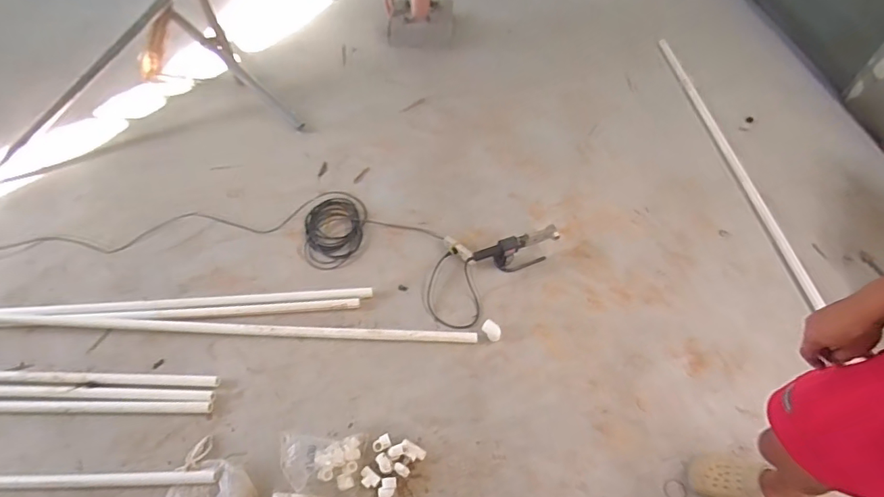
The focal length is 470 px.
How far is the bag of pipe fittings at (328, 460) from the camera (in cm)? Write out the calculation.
Edge pixels: (280, 456), (362, 456)
Real span across the view ≈ 23.0 cm
Apparent span = 362 - 280 = 82 px
Distance = focal length × real span / apparent span = 470 × 23.0 / 82 = 131.8 cm
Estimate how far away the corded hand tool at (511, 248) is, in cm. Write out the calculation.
Edge pixels: (470, 261), (557, 229)
Real span across the view ≈ 33.2 cm
Apparent span = √((557 - 470)² + (261 - 229)²) = 93 px
Distance = focal length × real span / apparent span = 470 × 33.2 / 93 = 167.8 cm
